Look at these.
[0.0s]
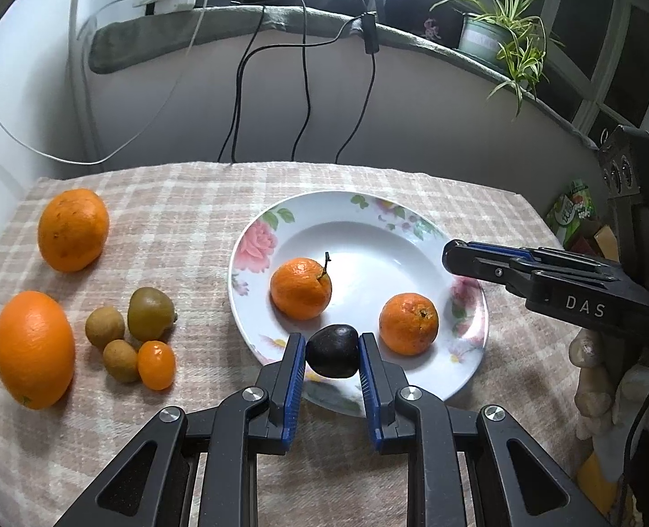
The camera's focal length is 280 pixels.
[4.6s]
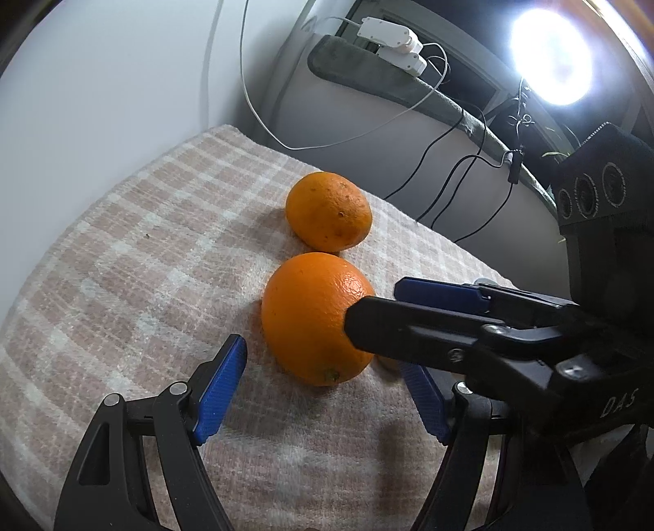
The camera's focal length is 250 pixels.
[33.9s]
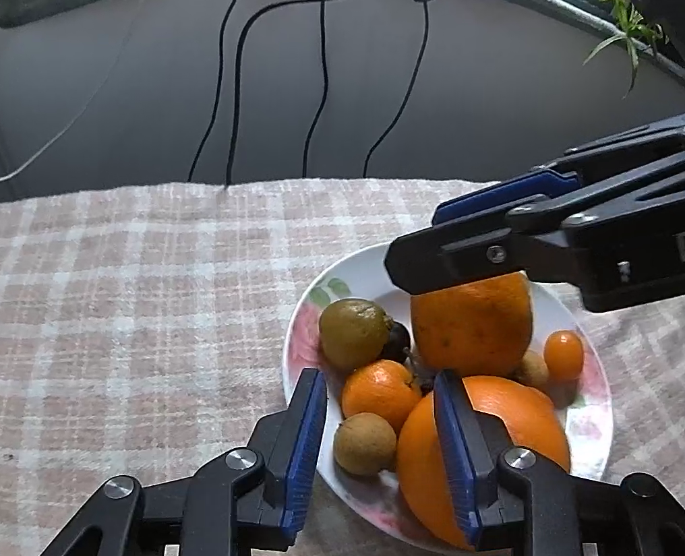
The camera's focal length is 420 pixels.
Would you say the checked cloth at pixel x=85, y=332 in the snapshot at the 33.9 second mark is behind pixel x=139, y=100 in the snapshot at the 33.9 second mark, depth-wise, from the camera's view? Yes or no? no
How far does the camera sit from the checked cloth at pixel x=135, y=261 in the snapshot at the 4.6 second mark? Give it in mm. about 131 mm
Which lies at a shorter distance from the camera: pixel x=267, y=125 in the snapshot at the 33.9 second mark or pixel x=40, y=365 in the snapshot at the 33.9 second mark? pixel x=40, y=365 in the snapshot at the 33.9 second mark
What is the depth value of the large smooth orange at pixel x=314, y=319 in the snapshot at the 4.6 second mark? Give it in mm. about 106 mm
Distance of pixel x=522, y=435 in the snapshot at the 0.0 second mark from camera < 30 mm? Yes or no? no
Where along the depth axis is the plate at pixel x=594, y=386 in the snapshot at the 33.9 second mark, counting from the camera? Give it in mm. about 196 mm
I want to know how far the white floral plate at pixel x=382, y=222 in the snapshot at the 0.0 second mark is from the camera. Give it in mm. about 229 mm
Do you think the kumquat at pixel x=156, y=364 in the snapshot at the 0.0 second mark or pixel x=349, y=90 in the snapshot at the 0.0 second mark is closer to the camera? the kumquat at pixel x=156, y=364 in the snapshot at the 0.0 second mark
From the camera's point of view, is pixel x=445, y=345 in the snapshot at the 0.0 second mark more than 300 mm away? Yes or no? no
